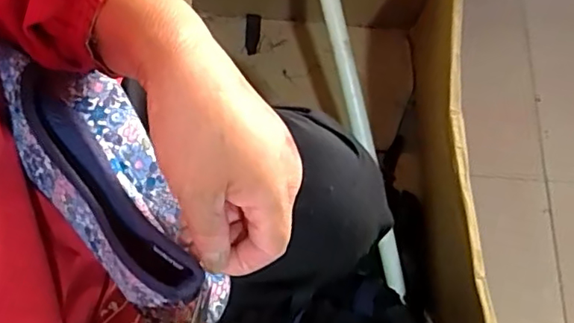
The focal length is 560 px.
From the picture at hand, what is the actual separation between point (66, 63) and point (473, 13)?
2.736 ft

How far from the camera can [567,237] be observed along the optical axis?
36.09 inches

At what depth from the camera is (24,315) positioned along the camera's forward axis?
0.330m

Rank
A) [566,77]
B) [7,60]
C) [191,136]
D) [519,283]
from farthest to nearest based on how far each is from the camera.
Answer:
1. [566,77]
2. [519,283]
3. [7,60]
4. [191,136]

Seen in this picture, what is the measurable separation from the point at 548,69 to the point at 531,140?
12.5cm

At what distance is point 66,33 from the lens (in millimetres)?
302

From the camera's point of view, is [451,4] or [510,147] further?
[510,147]

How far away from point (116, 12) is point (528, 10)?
0.868 meters

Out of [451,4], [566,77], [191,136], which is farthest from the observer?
[566,77]

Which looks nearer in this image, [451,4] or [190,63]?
[190,63]

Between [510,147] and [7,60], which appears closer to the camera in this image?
[7,60]

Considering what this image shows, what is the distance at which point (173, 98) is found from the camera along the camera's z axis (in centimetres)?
27.1

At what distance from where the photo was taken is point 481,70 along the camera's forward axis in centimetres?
100.1

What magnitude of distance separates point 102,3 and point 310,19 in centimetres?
69.5

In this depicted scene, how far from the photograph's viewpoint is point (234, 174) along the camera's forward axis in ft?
0.901

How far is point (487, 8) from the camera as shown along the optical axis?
0.994 metres

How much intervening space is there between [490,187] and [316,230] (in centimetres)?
60.8

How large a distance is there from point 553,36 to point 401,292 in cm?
50.9

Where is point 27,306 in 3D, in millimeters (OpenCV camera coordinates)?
(-158, 88, 336)

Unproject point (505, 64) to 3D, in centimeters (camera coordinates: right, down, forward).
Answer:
(37.1, -16.9, 99.6)

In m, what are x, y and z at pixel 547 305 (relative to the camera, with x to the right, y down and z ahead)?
(0.378, 0.208, 0.882)

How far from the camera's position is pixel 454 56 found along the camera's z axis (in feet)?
2.135

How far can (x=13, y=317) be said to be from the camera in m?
0.324
